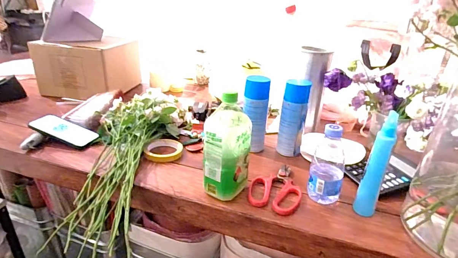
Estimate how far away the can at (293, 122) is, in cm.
72.8
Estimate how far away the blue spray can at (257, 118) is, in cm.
73.5
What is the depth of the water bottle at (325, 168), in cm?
57.6
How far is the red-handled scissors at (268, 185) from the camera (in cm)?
62.0
